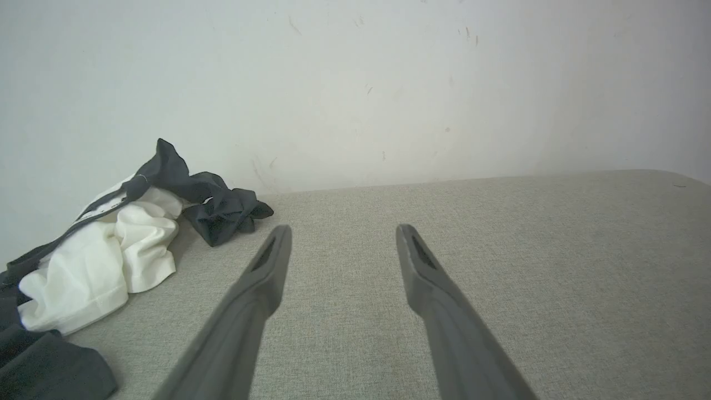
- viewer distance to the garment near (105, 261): 25.6 cm.
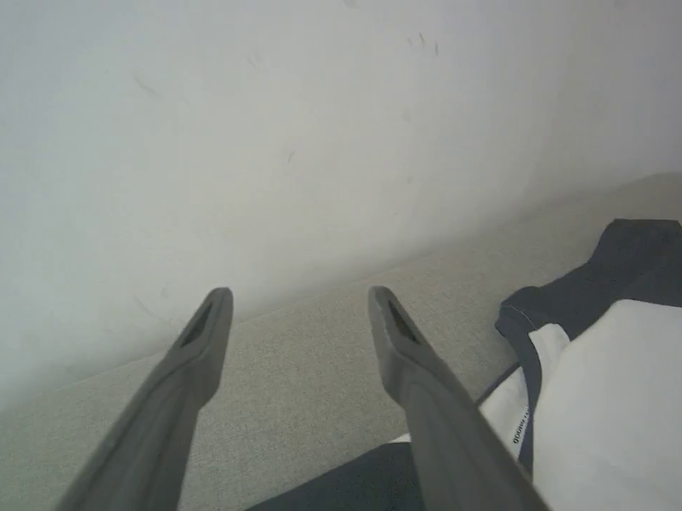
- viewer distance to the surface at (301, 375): 31.4 cm.
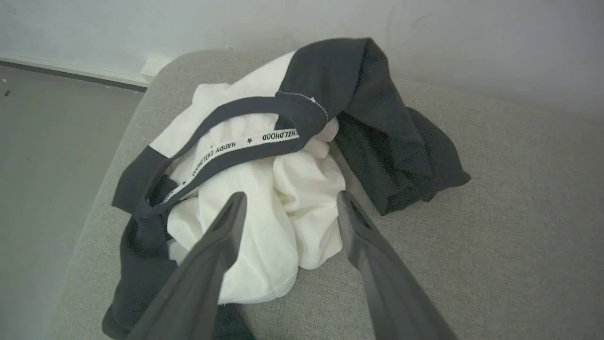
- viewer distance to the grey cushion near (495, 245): 21.0 cm.
